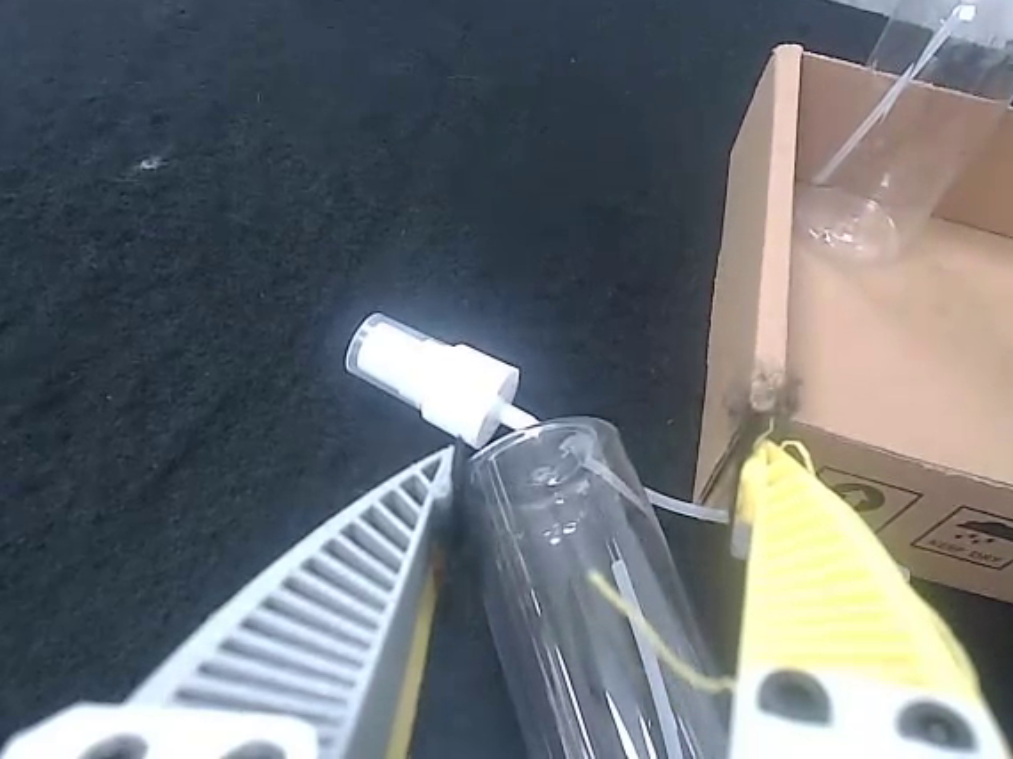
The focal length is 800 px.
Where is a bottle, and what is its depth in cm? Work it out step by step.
Location: (965, 31)
Endpoints: (885, 27), (1006, 105)
Span in pixels = √((1006 − 885)² + (105 − 27)²) = 144 px
Actual span ≈ 4.3 cm
Depth = focal length × actual span / span in pixels = 800 × 4.3 / 144 = 23.9 cm
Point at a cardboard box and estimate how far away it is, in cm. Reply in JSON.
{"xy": [962, 372], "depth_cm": 26.5}
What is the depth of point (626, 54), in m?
0.352
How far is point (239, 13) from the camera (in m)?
0.332
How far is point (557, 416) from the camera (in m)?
0.234
